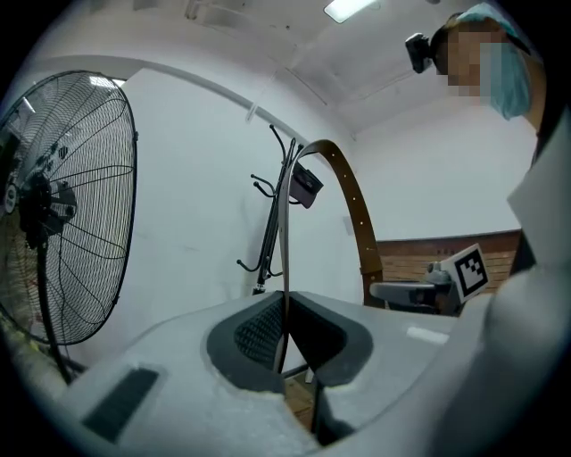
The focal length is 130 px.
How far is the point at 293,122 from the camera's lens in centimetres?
103.0

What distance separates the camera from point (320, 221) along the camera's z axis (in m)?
1.179

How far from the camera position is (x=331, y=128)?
1.408m

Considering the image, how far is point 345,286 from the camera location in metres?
1.367

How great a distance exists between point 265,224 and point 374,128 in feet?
7.209

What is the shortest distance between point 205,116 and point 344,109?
6.124ft

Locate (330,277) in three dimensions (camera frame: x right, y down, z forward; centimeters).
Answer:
(42.9, 47.8, 121.3)

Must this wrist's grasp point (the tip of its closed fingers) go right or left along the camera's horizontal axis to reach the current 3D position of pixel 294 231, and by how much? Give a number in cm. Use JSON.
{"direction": "right", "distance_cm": 5.9}

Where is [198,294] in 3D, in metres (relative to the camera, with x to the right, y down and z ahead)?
(-0.452, 0.351, 0.584)

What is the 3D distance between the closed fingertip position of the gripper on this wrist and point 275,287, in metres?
0.826

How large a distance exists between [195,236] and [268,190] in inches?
20.46

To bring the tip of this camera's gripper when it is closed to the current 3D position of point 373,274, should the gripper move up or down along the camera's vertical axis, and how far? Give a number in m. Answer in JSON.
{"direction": "down", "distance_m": 0.028}

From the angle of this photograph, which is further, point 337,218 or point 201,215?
point 337,218

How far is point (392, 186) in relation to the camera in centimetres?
123.9

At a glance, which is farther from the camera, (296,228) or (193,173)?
(296,228)

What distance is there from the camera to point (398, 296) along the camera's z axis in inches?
6.07

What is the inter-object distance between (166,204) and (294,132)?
1099 millimetres

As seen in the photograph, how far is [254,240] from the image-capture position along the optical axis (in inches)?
31.74

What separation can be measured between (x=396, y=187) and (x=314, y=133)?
41.59 inches

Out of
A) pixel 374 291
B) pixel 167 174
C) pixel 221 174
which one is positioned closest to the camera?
pixel 374 291

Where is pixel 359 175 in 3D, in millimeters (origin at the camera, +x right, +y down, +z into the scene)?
(958, -682, 1573)

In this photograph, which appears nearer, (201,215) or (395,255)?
(201,215)

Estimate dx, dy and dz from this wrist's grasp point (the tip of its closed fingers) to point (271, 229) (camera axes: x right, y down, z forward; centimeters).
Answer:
(-6.8, -4.3, 45.5)

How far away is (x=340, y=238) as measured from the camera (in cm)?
134.9

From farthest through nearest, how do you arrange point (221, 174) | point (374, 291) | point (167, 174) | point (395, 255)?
point (395, 255) > point (221, 174) > point (167, 174) > point (374, 291)

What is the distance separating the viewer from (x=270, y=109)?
89.2 cm

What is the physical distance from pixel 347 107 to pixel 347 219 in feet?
5.305
